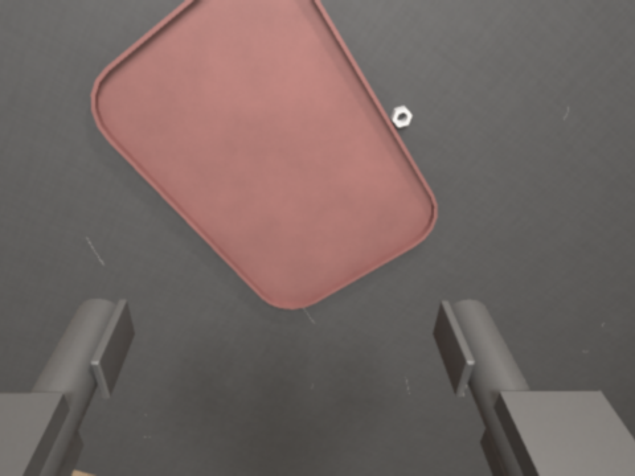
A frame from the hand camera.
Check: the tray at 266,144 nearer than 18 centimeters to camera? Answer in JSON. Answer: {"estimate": false}
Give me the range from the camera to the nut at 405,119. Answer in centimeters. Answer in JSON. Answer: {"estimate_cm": 35.4}
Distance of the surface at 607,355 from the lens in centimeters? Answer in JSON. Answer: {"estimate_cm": 53.1}
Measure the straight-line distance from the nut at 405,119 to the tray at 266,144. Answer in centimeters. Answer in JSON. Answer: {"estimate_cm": 10.8}
